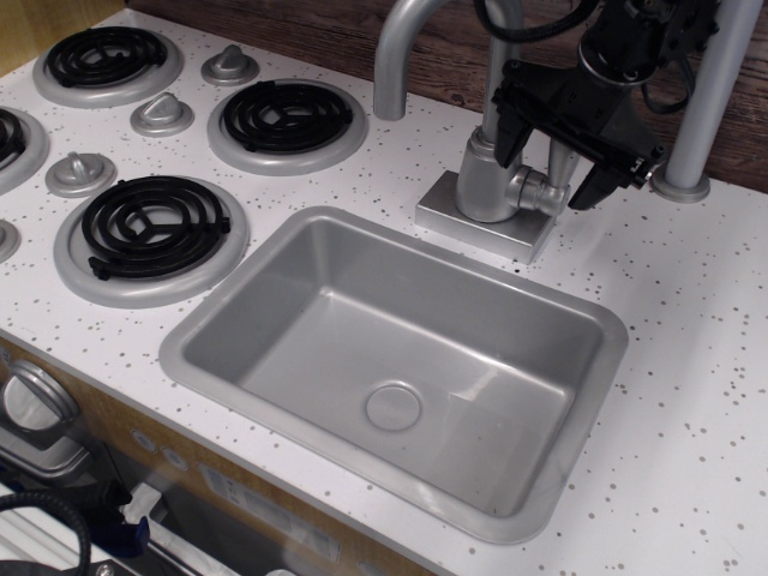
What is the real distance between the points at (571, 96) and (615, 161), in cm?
4.8
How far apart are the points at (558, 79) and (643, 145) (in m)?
0.060
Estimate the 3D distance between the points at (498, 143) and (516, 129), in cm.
2.1
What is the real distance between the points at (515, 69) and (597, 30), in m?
0.061
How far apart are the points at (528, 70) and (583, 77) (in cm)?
4.4
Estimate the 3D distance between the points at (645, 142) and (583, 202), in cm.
5.5
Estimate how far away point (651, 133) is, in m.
0.401
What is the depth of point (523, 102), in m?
0.416
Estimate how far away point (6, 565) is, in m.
0.253
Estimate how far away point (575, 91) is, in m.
0.383
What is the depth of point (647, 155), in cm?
39.4
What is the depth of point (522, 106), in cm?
41.5
